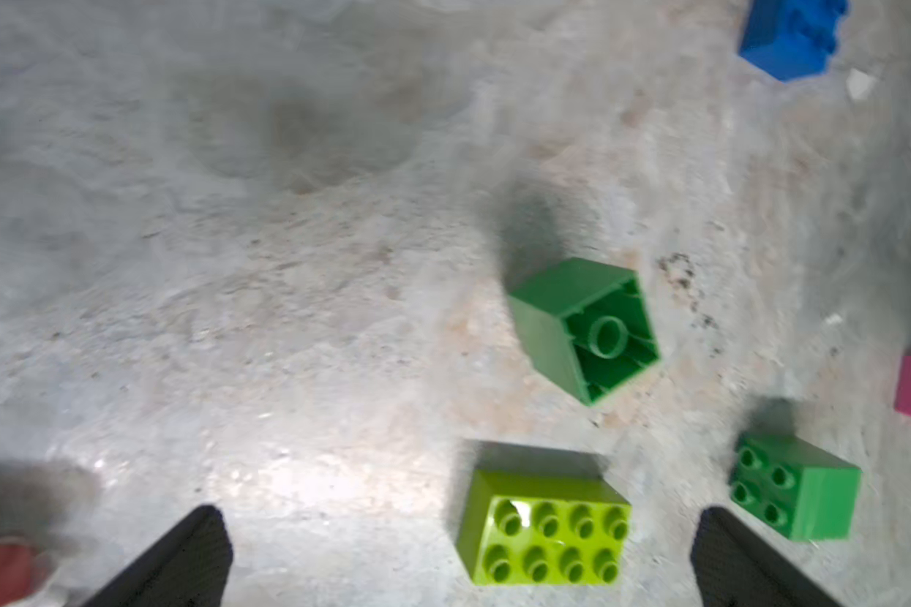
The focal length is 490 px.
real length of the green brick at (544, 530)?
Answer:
Approximately 2.6 inches.
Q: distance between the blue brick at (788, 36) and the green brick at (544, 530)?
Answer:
That's roughly 8.3 inches.
